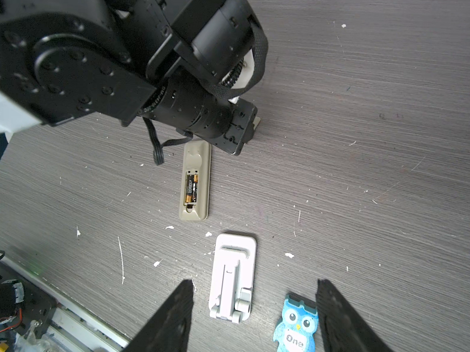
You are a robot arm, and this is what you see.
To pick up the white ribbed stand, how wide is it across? roughly 66 mm
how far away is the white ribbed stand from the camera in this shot roughly 293 mm
